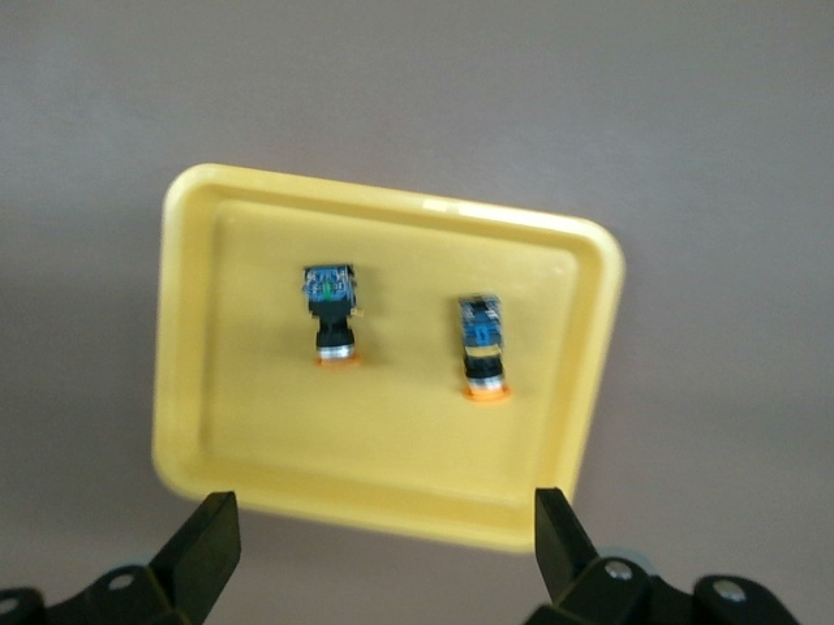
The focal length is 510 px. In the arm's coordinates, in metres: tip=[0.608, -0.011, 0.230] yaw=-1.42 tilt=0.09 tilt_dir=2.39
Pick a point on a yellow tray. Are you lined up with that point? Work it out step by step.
Yellow tray: pixel (378, 443)
Spot straight below the gripper: (425, 337)
Gap right in the image ≈ -0.040 m
Gap up in the image ≈ -0.090 m
Image right, in the arm's axes = (cos(yaw), sin(yaw)) = (cos(-1.42), sin(-1.42)) = (0.150, -0.989)
Image up, in the arm's axes = (-sin(yaw), cos(yaw)) = (0.989, 0.150)
Move = gap right * image right + gap up * image up = -0.040 * (0.150, -0.989) + (-0.090) * (0.989, 0.150) = (-0.095, 0.026) m
Target = tip + move = (0.608, -0.011) + (-0.095, 0.026) = (0.513, 0.015) m
Distance to move = sqrt((-0.095)^2 + 0.026^2) = 0.098 m
Lined up (within 0.02 m)? 0.098 >= 0.02, so no
